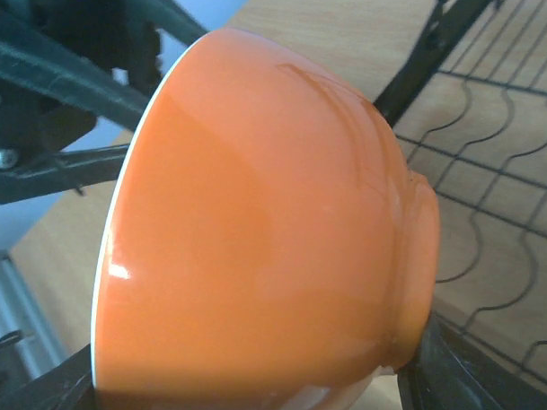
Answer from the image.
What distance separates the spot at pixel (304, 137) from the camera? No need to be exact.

7 cm

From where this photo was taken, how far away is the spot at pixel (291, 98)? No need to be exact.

7 cm

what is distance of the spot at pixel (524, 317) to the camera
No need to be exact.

24 cm

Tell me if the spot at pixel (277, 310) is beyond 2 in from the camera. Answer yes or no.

Yes

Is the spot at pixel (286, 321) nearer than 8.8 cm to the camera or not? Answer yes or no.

Yes

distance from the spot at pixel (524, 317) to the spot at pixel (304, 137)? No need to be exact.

26 cm

